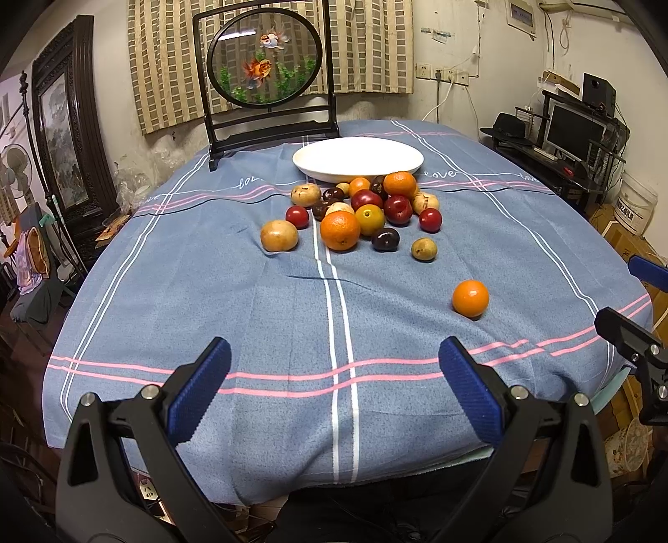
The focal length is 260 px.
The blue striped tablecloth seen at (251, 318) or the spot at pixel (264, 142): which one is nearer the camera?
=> blue striped tablecloth seen at (251, 318)
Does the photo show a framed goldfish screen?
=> Yes
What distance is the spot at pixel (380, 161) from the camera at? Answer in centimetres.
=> 50.8
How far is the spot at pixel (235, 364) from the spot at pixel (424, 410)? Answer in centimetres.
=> 14.7
